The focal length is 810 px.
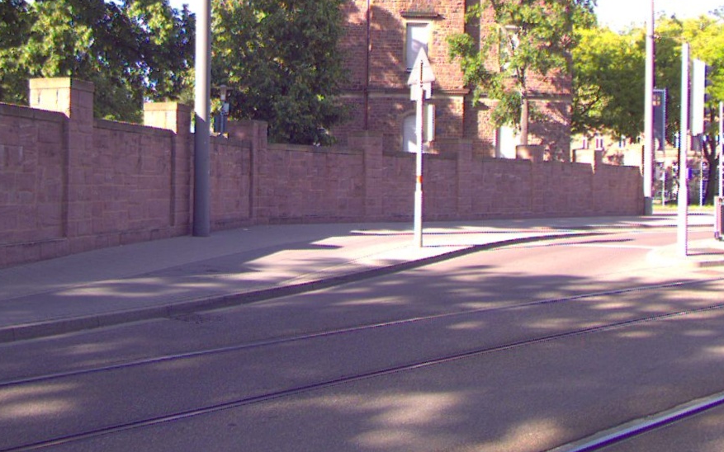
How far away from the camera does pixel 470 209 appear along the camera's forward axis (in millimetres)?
29330

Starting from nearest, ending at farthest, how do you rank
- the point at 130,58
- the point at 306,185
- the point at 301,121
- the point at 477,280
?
the point at 477,280 → the point at 306,185 → the point at 301,121 → the point at 130,58

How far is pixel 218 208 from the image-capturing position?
1903 cm

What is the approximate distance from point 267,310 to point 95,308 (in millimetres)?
1952

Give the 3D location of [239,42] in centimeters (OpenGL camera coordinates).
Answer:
(-391, 568, -2570)

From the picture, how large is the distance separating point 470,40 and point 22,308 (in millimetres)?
40363

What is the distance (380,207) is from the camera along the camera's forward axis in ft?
83.8

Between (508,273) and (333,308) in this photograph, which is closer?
(333,308)

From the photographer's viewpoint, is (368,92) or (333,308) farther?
(368,92)

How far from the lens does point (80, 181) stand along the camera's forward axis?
12640mm

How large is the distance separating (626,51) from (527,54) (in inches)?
975

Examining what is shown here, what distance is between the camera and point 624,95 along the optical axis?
6354 centimetres

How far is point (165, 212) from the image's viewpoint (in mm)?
16127

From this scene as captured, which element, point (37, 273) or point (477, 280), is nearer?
point (37, 273)

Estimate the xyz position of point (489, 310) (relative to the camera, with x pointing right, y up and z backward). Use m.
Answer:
(1.42, -0.93, -9.93)

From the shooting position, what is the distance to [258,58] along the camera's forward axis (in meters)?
25.1

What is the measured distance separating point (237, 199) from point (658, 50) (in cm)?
4673

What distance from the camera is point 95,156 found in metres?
13.2

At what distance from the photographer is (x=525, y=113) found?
153 ft

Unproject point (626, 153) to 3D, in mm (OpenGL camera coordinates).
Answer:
(11768, 3264, -39864)

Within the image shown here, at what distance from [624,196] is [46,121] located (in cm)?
3175

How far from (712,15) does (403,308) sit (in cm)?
6233

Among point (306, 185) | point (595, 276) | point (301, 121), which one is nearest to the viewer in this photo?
point (595, 276)
